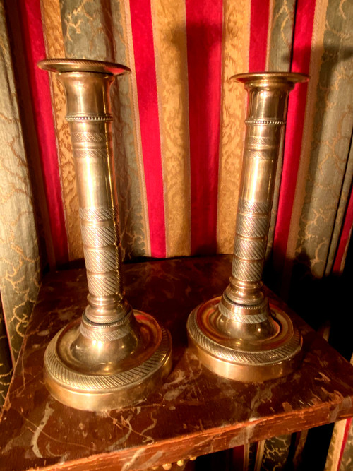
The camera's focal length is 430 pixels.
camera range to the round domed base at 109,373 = 14.5in
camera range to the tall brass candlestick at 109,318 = 15.0in
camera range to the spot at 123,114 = 20.5in
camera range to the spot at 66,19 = 18.0in
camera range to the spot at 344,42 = 19.6in
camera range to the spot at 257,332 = 16.2in
